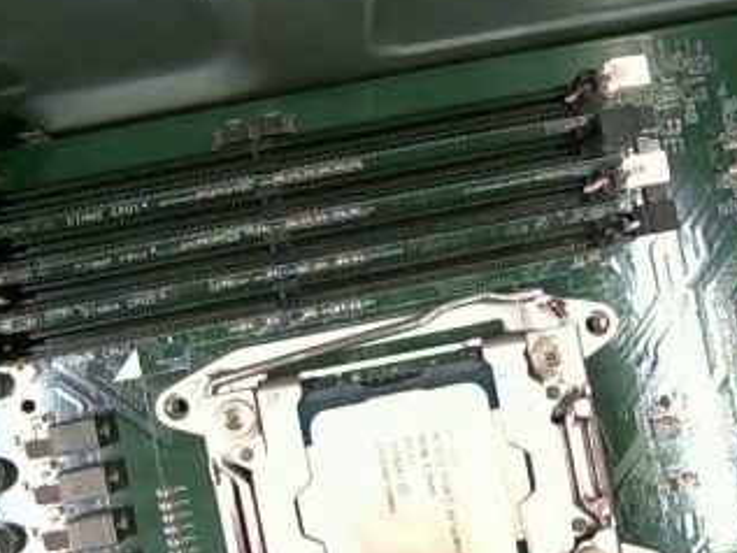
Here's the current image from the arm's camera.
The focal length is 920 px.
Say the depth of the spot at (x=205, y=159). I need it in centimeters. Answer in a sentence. I'd estimate 20.4cm.
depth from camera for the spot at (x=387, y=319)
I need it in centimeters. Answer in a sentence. It's about 20.1cm away.
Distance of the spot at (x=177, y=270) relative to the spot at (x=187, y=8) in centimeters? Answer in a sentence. I'd say 6.0cm.
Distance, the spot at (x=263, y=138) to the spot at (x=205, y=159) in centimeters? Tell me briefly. Looks like 1.3cm.
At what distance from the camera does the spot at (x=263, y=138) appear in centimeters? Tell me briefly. Looks like 20.6cm.
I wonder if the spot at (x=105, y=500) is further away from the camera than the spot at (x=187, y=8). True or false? True
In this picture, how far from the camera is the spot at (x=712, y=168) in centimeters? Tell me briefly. Around 20.7cm.
